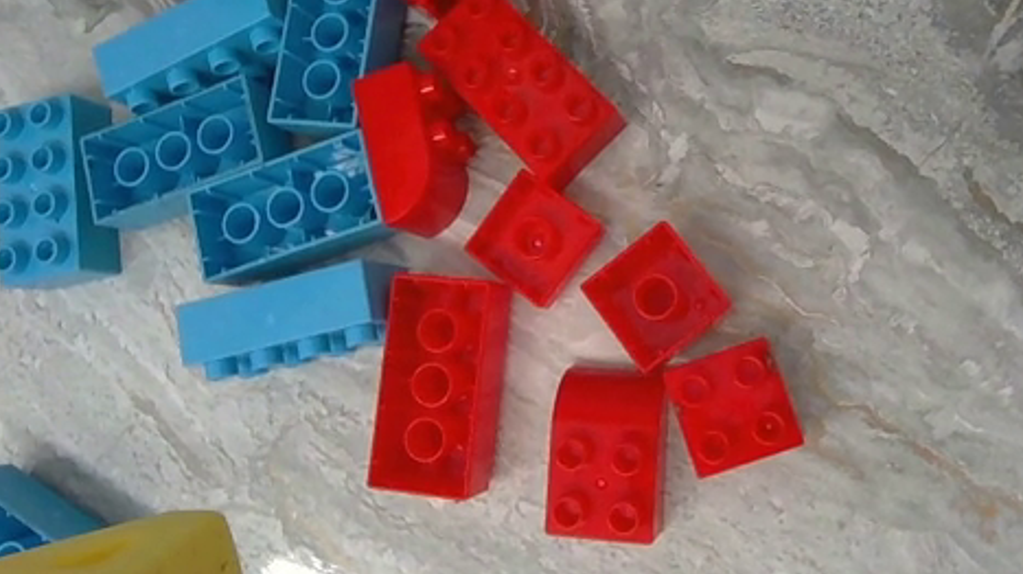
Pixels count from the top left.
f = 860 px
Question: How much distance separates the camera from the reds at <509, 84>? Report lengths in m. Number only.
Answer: 0.27

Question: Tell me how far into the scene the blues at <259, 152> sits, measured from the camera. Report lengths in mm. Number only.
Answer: 272

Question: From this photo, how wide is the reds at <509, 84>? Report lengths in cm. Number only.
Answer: 3

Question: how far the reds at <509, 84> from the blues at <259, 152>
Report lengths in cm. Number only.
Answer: 8

